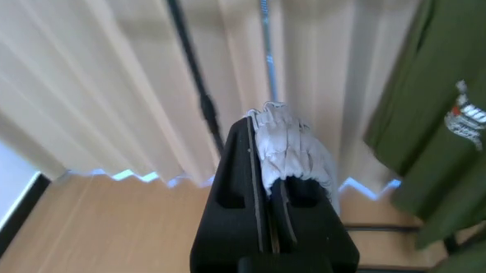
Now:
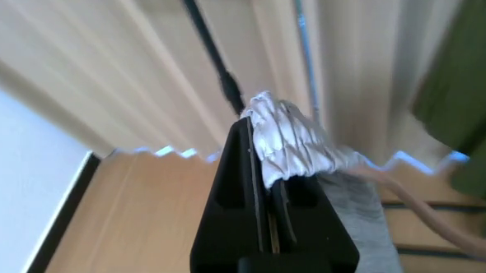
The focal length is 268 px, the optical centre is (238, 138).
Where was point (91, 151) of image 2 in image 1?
[39, 172]
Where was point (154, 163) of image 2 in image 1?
[111, 186]
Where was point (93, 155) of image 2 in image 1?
[41, 176]
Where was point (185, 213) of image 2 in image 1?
[143, 239]
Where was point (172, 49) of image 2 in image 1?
[148, 73]
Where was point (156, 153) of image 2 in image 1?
[114, 176]
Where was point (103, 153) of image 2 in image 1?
[53, 174]
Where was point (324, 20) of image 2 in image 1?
[290, 61]
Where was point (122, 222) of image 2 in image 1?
[70, 250]
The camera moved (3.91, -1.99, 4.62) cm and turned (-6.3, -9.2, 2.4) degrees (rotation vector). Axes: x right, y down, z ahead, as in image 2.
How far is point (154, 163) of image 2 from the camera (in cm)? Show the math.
In image 1: (111, 186)
Lens distortion: small
Without the rotation = (111, 186) rotated by (6.3, 9.2, -2.4) degrees = (163, 158)
Shift in x = 163 − 154 = 9 px, too small to triangulate
Depth ≈ 155.9 cm
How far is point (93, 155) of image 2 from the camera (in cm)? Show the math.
In image 1: (41, 176)
Lens distortion: small
Without the rotation = (41, 176) rotated by (6.3, 9.2, -2.4) degrees = (103, 151)
Shift in x = 103 − 93 = 10 px
Pixels from centre = 103 − 238 = -135 px
Depth = (focal length × move right − pixels from centre × move ahead) ÷ shift = (268 × 3.91 − (-135) × 4.62) ÷ 10 = (1047.88 − (-623.7)) ÷ 10 = 1671.58 ÷ 10 = 167.2 cm
